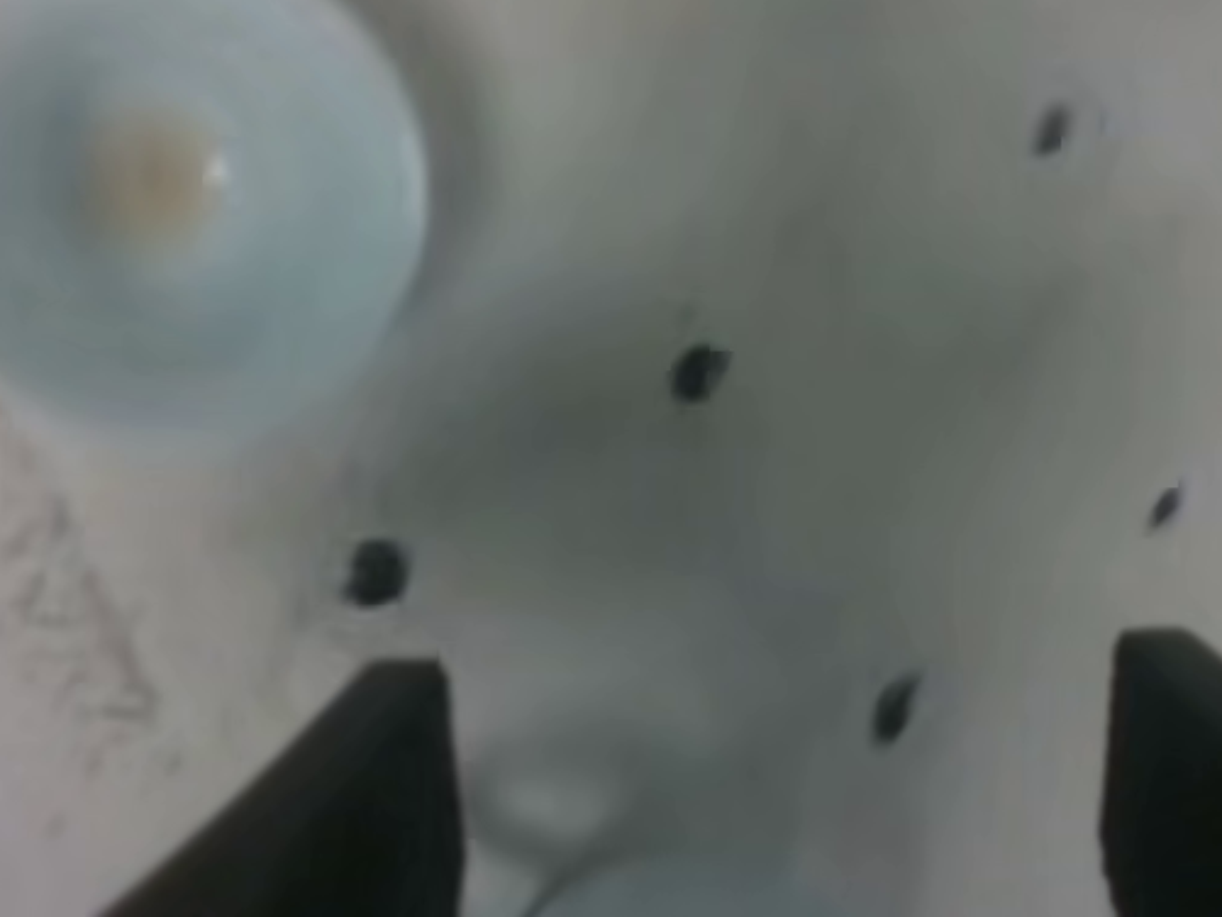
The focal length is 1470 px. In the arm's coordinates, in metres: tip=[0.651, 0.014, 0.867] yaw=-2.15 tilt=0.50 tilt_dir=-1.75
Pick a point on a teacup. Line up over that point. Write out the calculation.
Teacup: pixel (174, 186)
Where the gripper would land: (381, 402)
Gap right in the picture ~ -0.028 m
Gap up in the picture ~ 0.035 m
Picture right, in the arm's axes = (cos(yaw), sin(yaw)) = (cos(-2.15), sin(-2.15)) = (-0.547, -0.837)
Picture up, in the arm's axes = (-sin(yaw), cos(yaw)) = (0.837, -0.547)
Move = gap right * picture right + gap up * picture up = -0.028 * (-0.547, -0.837) + 0.035 * (0.837, -0.547) = (0.045, 0.004) m
New position = tip + move = (0.651, 0.014) + (0.045, 0.004) = (0.696, 0.018) m
Length of the move = sqrt(0.045**2 + 0.004**2) = 0.045 m
Lined up before the move (within 0.02 m)? 0.045 >= 0.02, so no
